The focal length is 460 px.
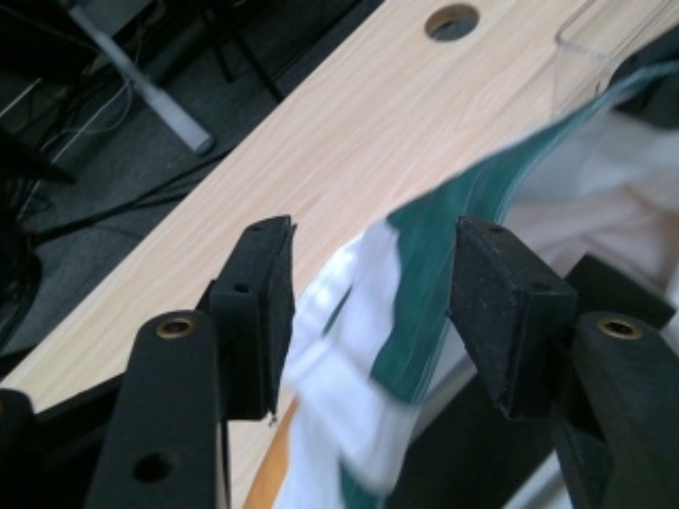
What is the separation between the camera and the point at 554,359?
76 millimetres

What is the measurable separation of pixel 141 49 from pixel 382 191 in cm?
173.6

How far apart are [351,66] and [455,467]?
362mm

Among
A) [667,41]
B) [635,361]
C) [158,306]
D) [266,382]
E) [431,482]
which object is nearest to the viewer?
[635,361]

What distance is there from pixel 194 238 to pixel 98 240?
3.834ft

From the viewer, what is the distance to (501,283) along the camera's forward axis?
0.08m

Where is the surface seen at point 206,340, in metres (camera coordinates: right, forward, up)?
(-0.020, 0.070, -0.013)

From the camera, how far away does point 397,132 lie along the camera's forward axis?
0.39 metres

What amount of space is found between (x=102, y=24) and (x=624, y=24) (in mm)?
1454

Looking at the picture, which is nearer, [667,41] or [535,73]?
[667,41]

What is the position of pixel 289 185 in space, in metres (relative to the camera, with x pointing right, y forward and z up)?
(-0.043, 0.404, 0.060)

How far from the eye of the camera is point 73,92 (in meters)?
1.75

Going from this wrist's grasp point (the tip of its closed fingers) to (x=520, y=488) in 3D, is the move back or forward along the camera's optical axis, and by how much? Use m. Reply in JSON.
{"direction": "forward", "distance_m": 0.095}

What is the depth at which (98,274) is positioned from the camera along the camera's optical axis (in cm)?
134.9

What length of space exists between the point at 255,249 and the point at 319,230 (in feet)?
0.92

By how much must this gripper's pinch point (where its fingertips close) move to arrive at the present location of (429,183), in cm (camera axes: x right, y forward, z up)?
(5.9, 24.5, 5.7)

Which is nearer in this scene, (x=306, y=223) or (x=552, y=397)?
(x=552, y=397)

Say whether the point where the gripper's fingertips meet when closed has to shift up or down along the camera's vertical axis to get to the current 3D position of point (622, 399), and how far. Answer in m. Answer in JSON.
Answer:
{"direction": "down", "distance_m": 0.016}

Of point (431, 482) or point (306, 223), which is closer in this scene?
point (431, 482)

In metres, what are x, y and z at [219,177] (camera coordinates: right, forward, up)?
(-0.114, 0.439, 0.074)

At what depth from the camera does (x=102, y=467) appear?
0.161 ft

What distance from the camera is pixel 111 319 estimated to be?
40.9 cm

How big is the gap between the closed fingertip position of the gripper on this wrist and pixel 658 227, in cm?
22.5

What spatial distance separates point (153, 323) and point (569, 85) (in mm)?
360

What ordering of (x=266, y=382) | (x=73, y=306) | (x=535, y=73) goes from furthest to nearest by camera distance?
1. (x=73, y=306)
2. (x=535, y=73)
3. (x=266, y=382)

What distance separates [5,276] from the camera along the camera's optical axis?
1.36m

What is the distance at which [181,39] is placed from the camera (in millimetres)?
1720
